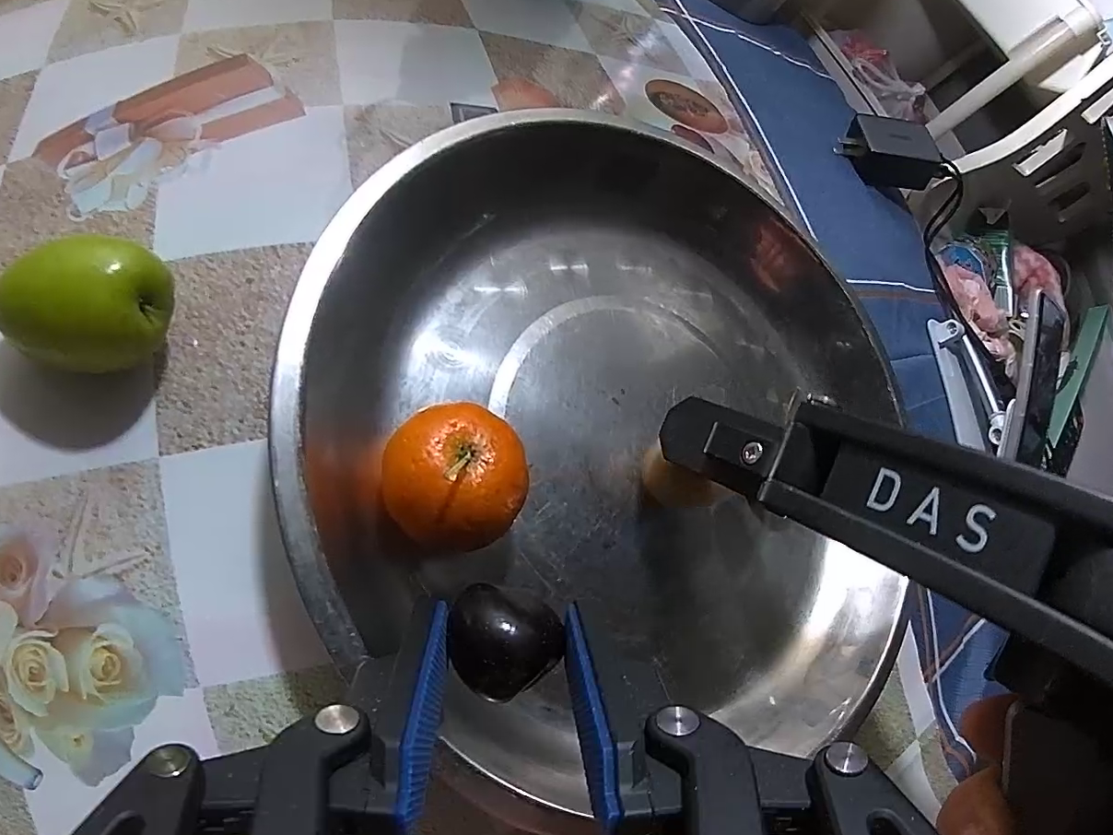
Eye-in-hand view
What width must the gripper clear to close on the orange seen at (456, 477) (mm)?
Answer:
Roughly 35 millimeters.
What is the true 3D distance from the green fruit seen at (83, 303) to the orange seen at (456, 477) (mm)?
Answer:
approx 101 millimeters
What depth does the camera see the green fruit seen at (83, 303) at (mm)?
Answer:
Around 104 millimeters.
